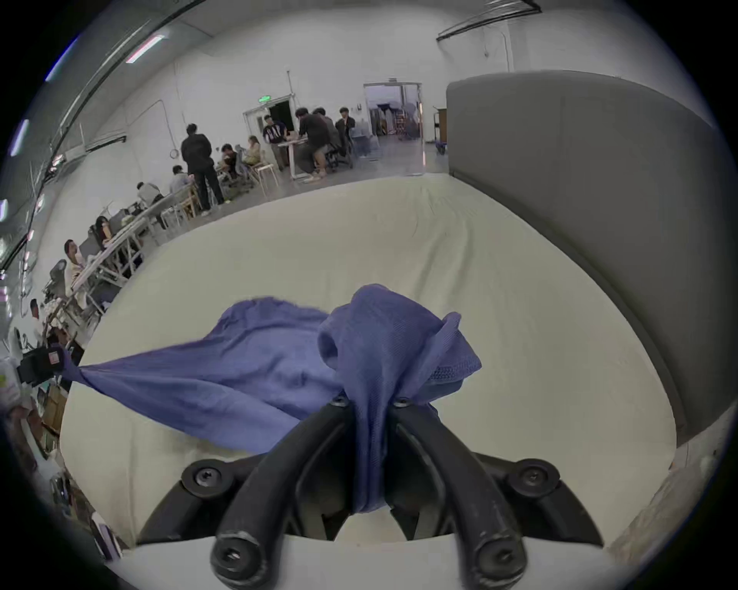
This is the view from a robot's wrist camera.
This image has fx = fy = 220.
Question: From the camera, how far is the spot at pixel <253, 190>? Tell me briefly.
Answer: From where the picture was taken, the spot at pixel <253, 190> is about 3785 mm away.

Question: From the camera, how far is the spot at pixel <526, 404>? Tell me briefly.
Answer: From where the picture was taken, the spot at pixel <526, 404> is about 223 mm away.

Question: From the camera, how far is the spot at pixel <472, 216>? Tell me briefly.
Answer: From where the picture was taken, the spot at pixel <472, 216> is about 612 mm away.

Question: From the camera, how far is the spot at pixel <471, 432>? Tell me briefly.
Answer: From where the picture was taken, the spot at pixel <471, 432> is about 217 mm away.

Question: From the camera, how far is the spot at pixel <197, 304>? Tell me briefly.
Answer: From where the picture was taken, the spot at pixel <197, 304> is about 476 mm away.

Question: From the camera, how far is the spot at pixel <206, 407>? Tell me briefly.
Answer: From where the picture was taken, the spot at pixel <206, 407> is about 238 mm away.

